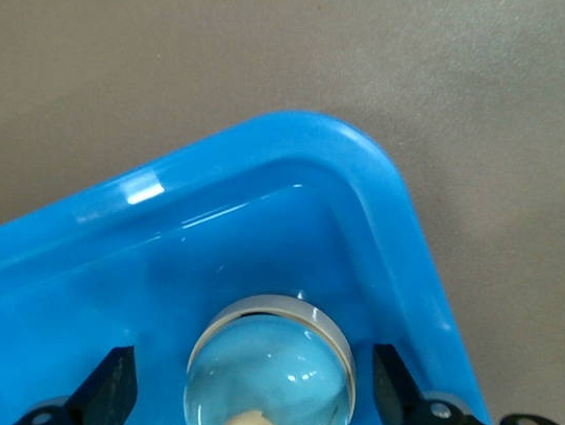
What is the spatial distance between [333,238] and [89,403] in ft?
0.308

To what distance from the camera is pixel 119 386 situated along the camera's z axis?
0.135 m

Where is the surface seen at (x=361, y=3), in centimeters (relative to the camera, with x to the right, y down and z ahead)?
(2.8, -7.5, 14.3)

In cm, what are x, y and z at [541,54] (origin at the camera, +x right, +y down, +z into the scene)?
(8.9, -5.4, 13.7)

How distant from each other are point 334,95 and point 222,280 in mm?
84

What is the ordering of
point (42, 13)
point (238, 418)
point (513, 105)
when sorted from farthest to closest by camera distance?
point (42, 13) → point (513, 105) → point (238, 418)

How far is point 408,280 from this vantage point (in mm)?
123

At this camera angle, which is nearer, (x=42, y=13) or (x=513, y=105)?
(x=513, y=105)

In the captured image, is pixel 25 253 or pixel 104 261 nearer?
pixel 25 253

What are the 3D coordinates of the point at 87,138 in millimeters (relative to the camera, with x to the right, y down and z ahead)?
(-81, -31, 166)

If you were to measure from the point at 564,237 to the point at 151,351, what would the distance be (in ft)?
0.548

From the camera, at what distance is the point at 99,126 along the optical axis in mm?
164

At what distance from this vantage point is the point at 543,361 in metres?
0.152

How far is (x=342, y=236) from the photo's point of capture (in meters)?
0.149

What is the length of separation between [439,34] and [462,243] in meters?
0.076

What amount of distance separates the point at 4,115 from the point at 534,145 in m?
0.211

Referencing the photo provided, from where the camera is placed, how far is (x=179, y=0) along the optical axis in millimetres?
153

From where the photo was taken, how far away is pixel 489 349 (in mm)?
154

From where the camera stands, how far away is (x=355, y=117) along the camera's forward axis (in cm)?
14.9

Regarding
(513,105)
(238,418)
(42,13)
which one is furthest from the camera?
(42,13)

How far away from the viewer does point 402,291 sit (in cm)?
12.3

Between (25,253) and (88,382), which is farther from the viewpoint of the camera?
(25,253)

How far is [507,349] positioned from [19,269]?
0.190 metres
